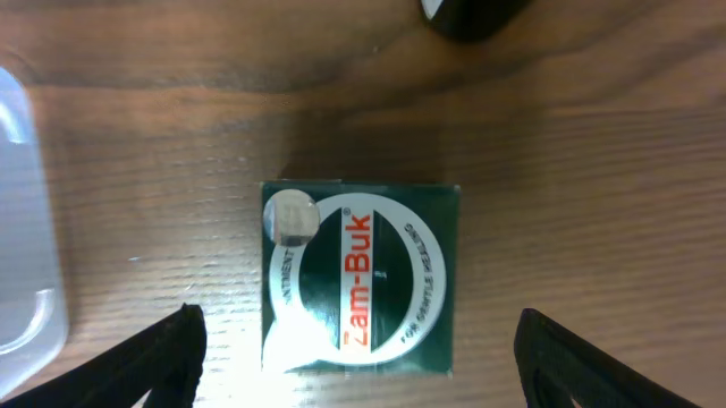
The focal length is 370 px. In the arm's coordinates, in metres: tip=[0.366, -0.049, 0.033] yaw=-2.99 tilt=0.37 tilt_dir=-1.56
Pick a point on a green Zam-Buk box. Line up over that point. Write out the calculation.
Green Zam-Buk box: pixel (359, 238)
Going straight down, the gripper lands at: (355, 308)
Error right in the image ~ 0.001 m
Error up in the image ~ 0.022 m
Image right, in the arm's axes = (cos(yaw), sin(yaw)) = (cos(-2.99), sin(-2.99)) = (-0.989, -0.151)
Image up, in the arm's axes = (-sin(yaw), cos(yaw)) = (0.151, -0.989)
Move = error right * image right + error up * image up = 0.001 * (-0.989, -0.151) + 0.022 * (0.151, -0.989) = (0.002, -0.022) m
New position = tip + move = (0.366, -0.049) + (0.002, -0.022) = (0.368, -0.071) m
Distance to move = sqrt(0.002**2 + (-0.022)**2) = 0.022 m
Lined up before moving (within 0.02 m)? 0.022 >= 0.02, so no
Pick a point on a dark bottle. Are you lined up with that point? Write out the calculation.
Dark bottle: pixel (467, 20)
Going straight down, the gripper lands at: (355, 308)
Error right in the image ~ 0.041 m
Error up in the image ~ 0.098 m
Image right, in the arm's axes = (cos(yaw), sin(yaw)) = (cos(-2.99), sin(-2.99)) = (-0.989, -0.151)
Image up, in the arm's axes = (-sin(yaw), cos(yaw)) = (0.151, -0.989)
Move = error right * image right + error up * image up = 0.041 * (-0.989, -0.151) + 0.098 * (0.151, -0.989) = (-0.026, -0.103) m
New position = tip + move = (0.366, -0.049) + (-0.026, -0.103) = (0.340, -0.152) m
Distance to move = sqrt((-0.026)**2 + (-0.103)**2) = 0.106 m
Lined up (within 0.02 m)? 0.106 >= 0.02, so no
